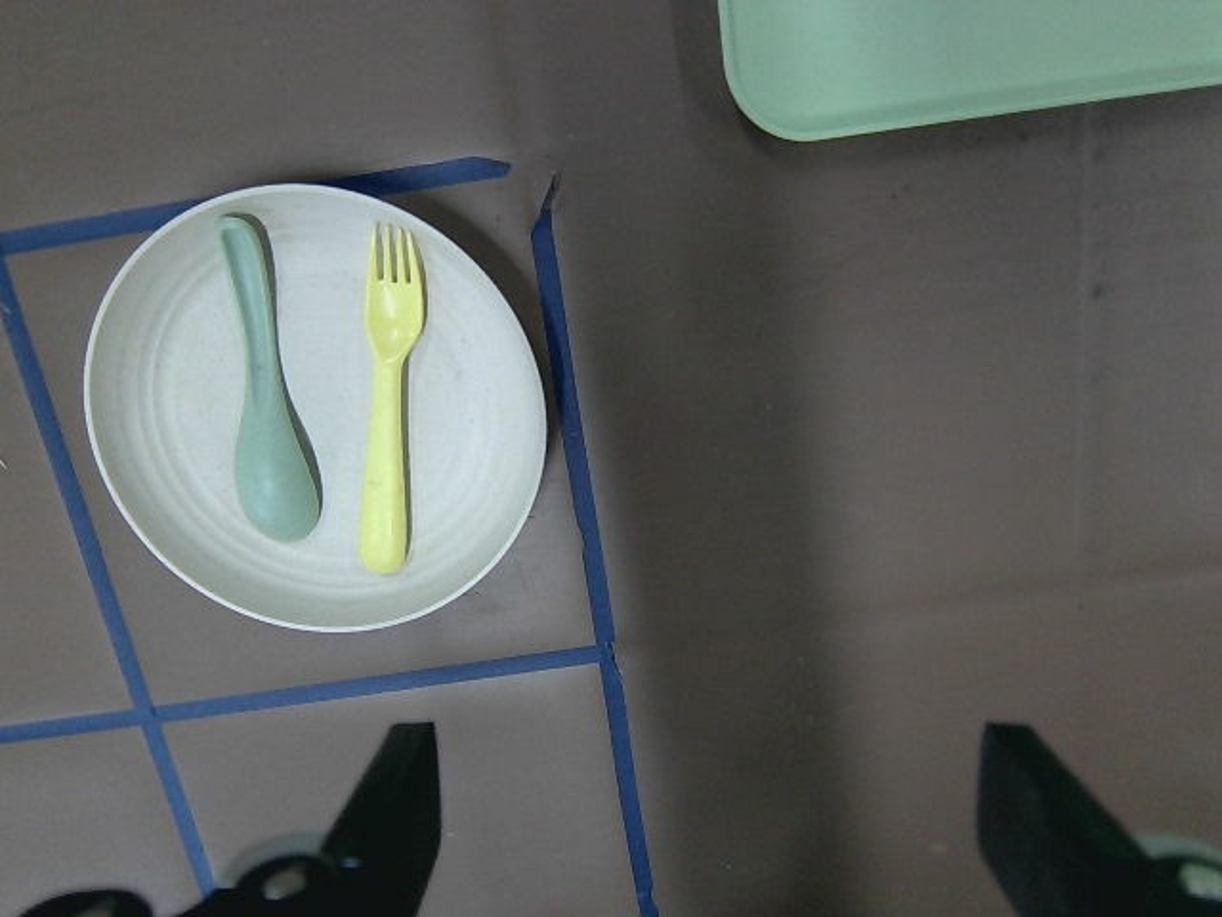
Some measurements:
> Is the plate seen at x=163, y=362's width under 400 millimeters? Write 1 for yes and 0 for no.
1
